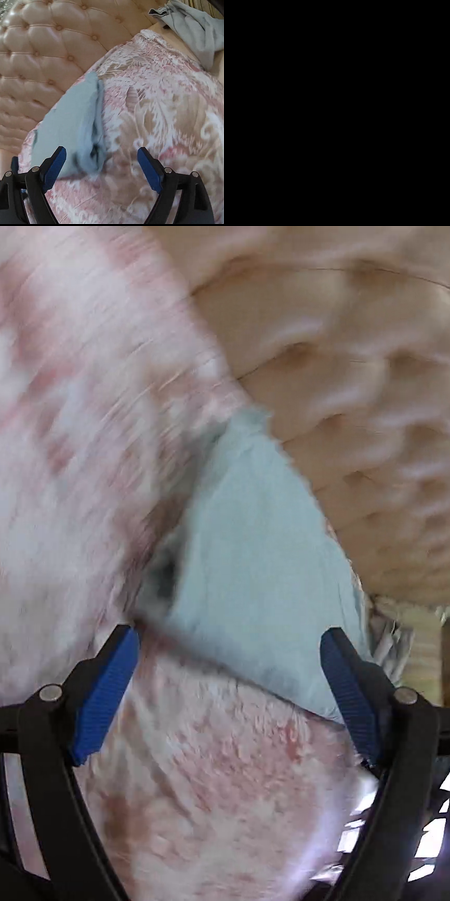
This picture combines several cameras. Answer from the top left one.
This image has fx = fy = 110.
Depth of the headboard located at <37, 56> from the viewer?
285 mm.
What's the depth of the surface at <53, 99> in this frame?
433 mm.
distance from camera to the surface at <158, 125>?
108 mm.
